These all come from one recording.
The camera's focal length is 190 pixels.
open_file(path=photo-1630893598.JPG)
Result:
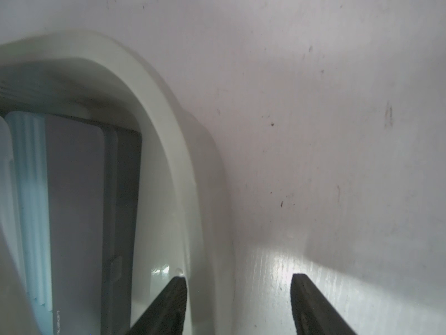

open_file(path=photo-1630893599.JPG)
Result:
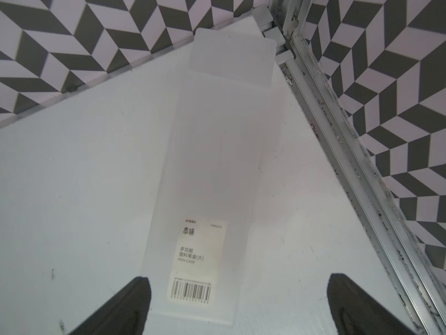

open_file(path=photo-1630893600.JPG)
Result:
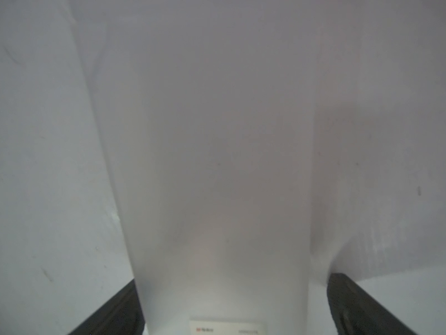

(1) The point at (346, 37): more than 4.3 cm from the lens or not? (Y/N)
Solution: Y
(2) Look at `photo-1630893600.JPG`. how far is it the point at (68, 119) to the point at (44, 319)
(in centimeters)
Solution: I'd say 13.3 cm.
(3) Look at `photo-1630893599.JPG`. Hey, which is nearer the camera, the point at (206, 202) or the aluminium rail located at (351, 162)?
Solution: The point at (206, 202), I think.
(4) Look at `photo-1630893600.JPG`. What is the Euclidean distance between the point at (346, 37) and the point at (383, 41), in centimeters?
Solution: It's about 1.4 cm.
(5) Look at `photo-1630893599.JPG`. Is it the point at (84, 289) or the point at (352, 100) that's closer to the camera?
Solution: The point at (84, 289) is nearer the lens.
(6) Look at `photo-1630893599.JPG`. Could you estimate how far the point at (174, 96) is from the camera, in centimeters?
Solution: I'd say 19.7 cm.
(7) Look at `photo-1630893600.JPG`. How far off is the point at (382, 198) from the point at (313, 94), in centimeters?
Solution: I'd say 5.4 cm.
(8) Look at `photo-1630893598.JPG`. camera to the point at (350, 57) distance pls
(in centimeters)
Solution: 9.1 cm, roughly.
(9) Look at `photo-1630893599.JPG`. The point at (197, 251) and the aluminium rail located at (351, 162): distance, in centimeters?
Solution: 21.0 cm
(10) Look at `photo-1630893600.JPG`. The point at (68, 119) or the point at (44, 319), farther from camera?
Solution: The point at (44, 319), it's more distant.
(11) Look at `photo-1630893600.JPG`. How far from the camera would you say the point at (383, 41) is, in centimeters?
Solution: It's 7.1 cm away.
